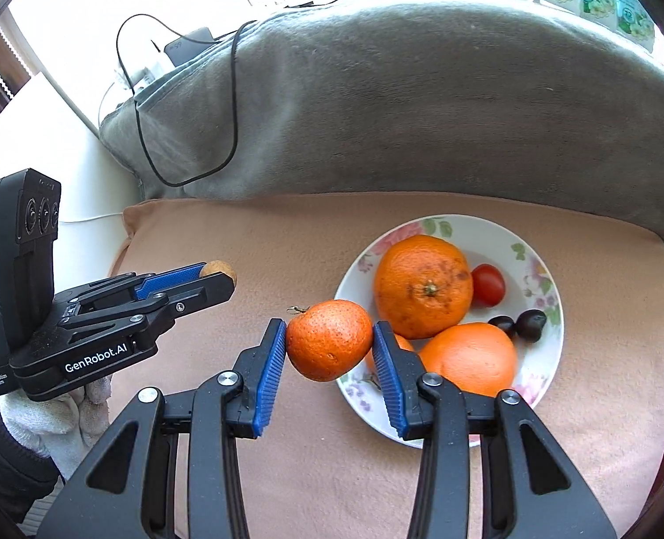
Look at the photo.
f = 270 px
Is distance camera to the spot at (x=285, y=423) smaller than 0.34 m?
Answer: Yes.
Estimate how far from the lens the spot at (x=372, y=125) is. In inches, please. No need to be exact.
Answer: Maybe 7 in.
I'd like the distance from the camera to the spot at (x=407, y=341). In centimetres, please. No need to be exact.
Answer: 18 cm from the camera.
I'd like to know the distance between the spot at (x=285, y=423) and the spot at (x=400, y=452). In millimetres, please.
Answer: It comes to 97 mm.
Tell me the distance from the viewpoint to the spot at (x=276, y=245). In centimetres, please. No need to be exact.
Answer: Maybe 29 cm.
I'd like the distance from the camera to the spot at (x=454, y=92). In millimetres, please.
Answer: Estimated at 133 mm.
